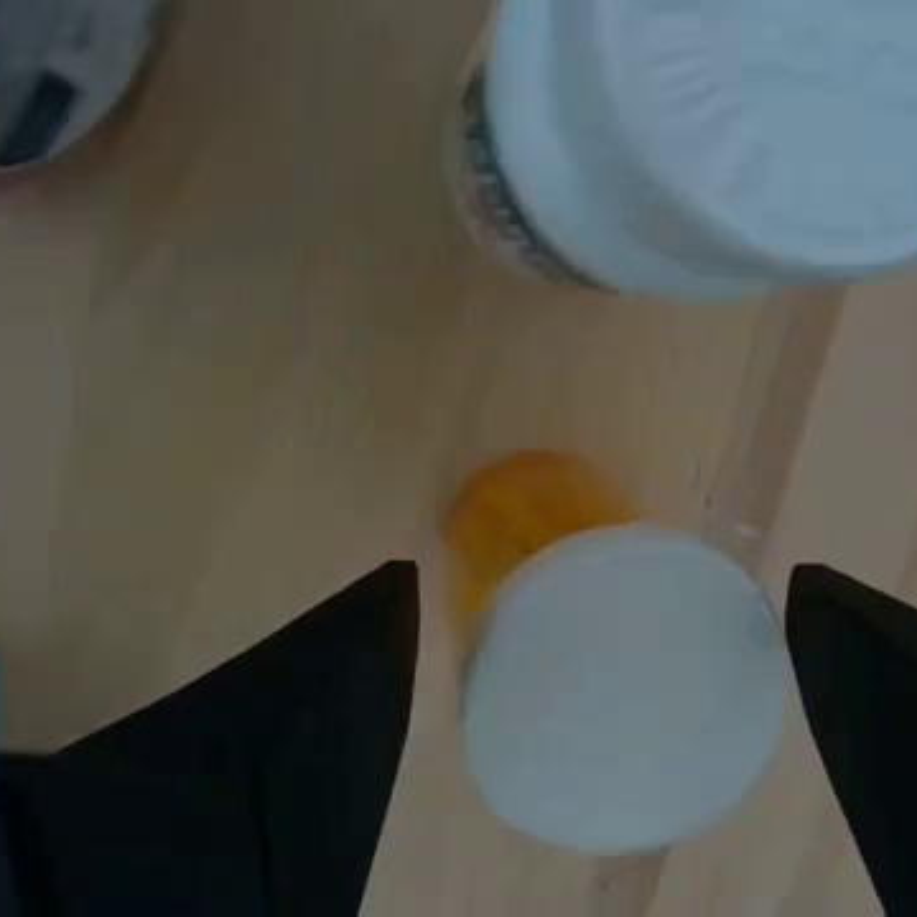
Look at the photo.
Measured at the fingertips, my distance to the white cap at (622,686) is 1cm.
